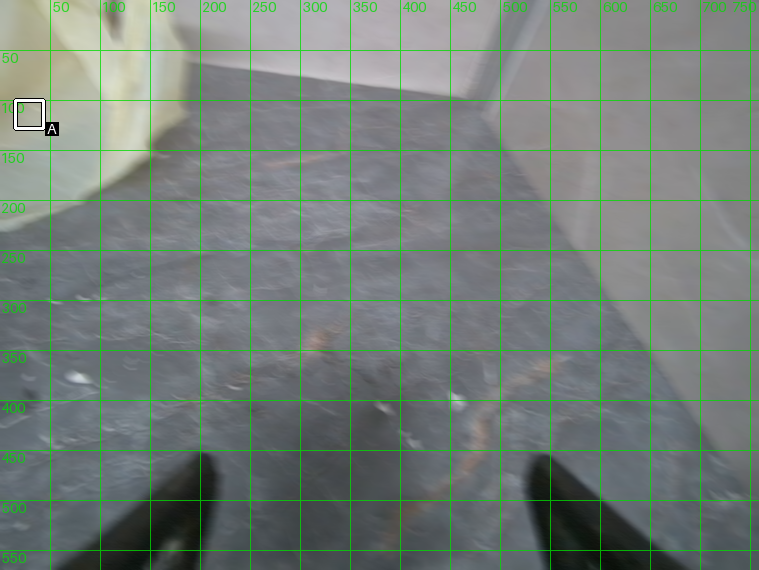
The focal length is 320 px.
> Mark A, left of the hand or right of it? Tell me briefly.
That's left.
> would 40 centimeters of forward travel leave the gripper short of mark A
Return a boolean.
False
